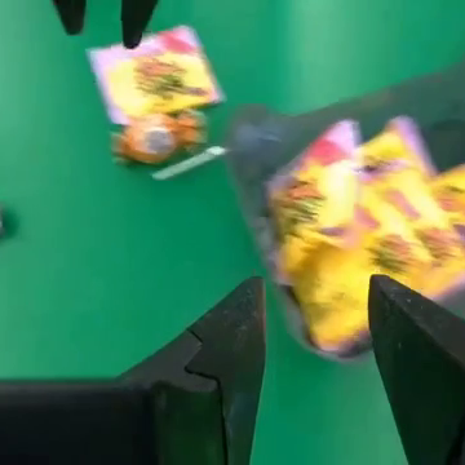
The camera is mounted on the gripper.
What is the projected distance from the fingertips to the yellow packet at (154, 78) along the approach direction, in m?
0.242
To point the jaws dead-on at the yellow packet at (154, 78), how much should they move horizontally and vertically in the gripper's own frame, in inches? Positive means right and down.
(-4.0, -2.1)
